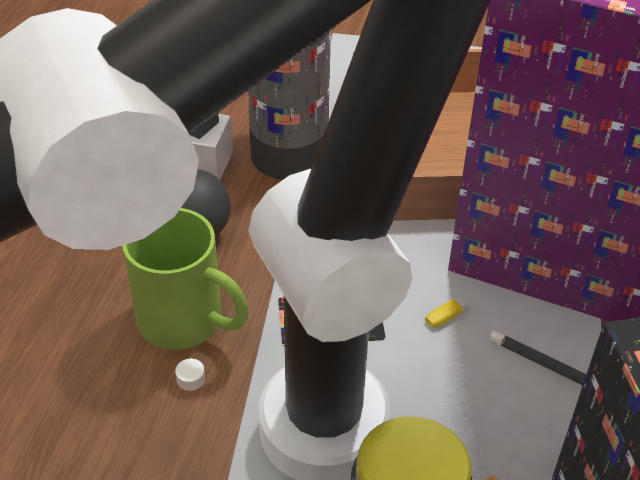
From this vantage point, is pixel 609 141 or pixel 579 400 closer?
pixel 579 400

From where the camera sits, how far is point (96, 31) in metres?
0.451

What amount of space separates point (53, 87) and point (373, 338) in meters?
0.473

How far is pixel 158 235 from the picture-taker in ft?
2.728

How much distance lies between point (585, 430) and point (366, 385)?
170 millimetres

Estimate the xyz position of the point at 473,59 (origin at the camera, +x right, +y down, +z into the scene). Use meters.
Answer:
(0.157, -0.185, 1.042)

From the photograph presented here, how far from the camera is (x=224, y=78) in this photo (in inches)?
17.48

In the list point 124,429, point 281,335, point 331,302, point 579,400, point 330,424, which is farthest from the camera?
point 281,335

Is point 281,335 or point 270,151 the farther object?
point 270,151

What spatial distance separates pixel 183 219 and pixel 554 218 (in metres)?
0.296

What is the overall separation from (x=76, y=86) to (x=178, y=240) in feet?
1.404

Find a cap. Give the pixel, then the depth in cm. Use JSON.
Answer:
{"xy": [190, 374], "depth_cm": 80.2}

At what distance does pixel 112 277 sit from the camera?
889 mm

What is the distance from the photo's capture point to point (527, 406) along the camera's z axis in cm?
79.9

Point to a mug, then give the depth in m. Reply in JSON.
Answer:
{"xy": [181, 293], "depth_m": 0.787}

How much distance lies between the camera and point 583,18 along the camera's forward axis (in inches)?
26.78

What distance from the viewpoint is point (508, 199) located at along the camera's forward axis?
814 mm

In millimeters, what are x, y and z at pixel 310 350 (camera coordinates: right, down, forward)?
(-6, 72, 666)

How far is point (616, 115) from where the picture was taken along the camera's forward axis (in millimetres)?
721
